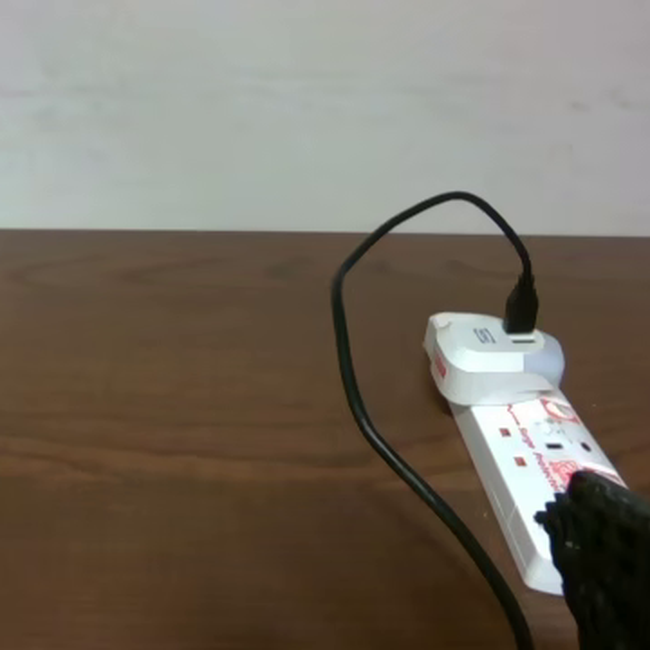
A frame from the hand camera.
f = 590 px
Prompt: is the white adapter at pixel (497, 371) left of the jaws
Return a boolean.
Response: False

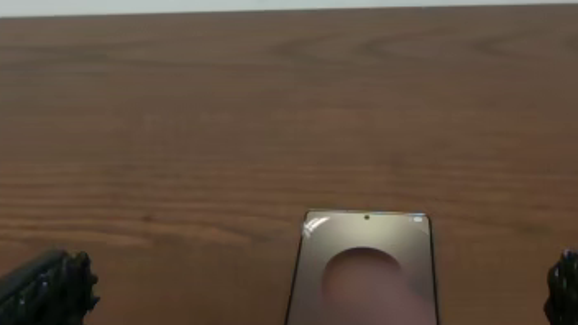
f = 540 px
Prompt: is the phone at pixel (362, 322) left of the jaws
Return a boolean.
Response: False

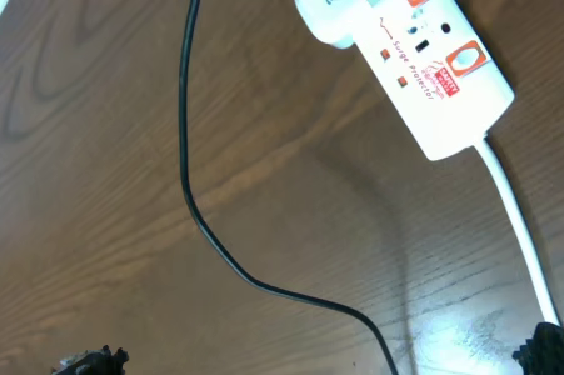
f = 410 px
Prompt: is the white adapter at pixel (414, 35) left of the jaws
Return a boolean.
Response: False

